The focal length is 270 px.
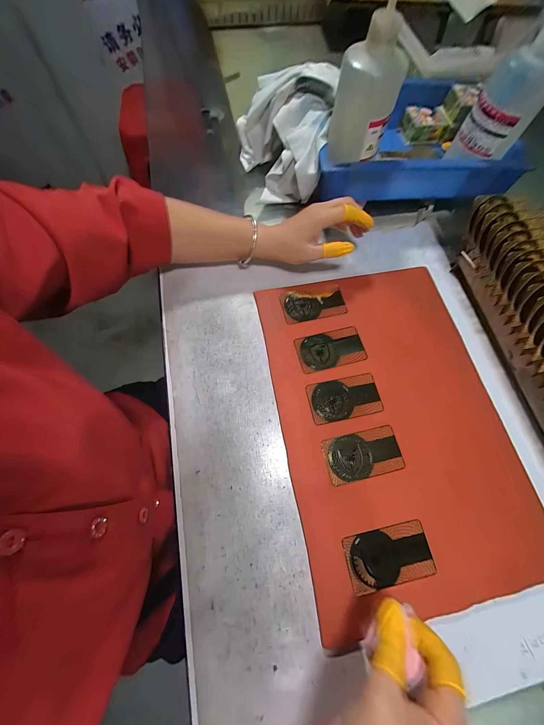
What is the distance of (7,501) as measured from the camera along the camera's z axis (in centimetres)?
14.7

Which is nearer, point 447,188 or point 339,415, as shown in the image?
point 339,415

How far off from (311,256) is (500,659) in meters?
0.45

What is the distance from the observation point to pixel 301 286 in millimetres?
378

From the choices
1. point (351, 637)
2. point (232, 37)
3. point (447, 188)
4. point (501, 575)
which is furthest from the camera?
point (232, 37)

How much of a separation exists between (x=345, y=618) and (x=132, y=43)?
1.88 metres

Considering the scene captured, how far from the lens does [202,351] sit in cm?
33.9

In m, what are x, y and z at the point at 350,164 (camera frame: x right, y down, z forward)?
(0.102, -0.256, 0.346)

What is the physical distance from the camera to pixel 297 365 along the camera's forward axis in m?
0.33

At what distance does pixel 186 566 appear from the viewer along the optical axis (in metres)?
0.26

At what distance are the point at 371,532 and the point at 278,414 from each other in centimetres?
15.2

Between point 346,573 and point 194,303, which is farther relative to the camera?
point 194,303

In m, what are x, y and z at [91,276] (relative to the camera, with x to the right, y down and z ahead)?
(-0.184, -0.088, 0.274)

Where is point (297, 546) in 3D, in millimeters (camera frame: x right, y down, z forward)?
(26, 186, 271)

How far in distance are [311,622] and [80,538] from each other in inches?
8.73

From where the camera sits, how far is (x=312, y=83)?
0.36m

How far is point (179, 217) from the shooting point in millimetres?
317

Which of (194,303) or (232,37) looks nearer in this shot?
(194,303)

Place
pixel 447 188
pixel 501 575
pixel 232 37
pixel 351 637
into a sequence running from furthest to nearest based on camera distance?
pixel 232 37, pixel 447 188, pixel 501 575, pixel 351 637

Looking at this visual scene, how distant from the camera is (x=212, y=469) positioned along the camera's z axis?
0.29m

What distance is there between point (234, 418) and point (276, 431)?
0.05 m

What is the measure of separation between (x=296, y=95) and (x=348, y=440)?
45.8 centimetres

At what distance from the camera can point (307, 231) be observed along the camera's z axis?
0.33 m
